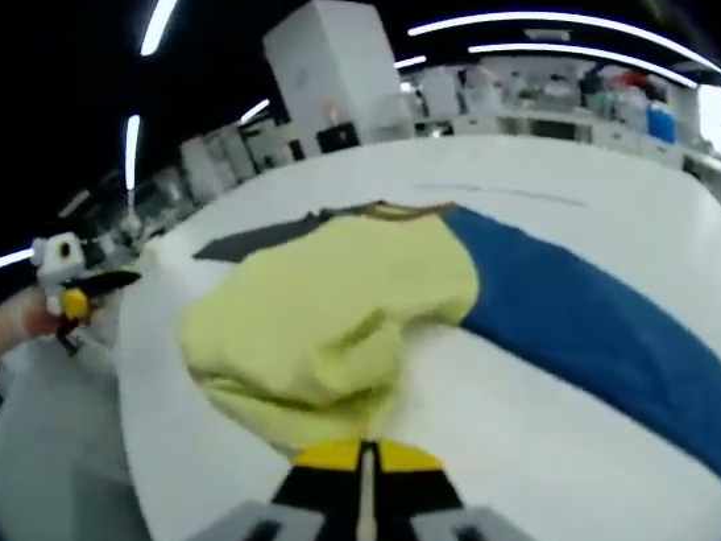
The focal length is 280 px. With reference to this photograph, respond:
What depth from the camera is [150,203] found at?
4397mm

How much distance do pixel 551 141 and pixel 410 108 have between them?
2.003 m

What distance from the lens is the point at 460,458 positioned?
110mm

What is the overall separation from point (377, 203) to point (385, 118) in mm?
2599

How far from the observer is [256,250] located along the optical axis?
1.479 ft

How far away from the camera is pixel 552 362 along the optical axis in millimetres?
135

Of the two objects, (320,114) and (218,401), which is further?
(320,114)

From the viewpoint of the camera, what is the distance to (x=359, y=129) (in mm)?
2614

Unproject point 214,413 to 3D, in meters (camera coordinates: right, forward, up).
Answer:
(-0.119, 0.178, -0.111)

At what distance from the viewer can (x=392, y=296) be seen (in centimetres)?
22.1

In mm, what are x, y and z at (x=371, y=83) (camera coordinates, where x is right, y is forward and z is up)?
(108, 2549, 2074)

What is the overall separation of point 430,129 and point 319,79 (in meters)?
1.399

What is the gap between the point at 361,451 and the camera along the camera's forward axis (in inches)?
3.59

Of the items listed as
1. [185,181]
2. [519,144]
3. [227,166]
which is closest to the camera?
[519,144]

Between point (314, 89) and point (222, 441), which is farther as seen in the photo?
point (314, 89)

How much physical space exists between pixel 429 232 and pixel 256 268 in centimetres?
22.5

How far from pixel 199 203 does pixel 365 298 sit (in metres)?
6.210

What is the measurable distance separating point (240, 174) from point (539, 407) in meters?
6.618

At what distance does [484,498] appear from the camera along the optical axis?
0.088m

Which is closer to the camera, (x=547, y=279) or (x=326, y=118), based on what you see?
(x=547, y=279)

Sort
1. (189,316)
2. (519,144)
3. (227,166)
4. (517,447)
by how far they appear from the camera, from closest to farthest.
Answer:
1. (517,447)
2. (189,316)
3. (519,144)
4. (227,166)

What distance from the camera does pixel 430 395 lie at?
0.149m

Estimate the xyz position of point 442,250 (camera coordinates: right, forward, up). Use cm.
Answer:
(8.1, 26.7, 2.1)
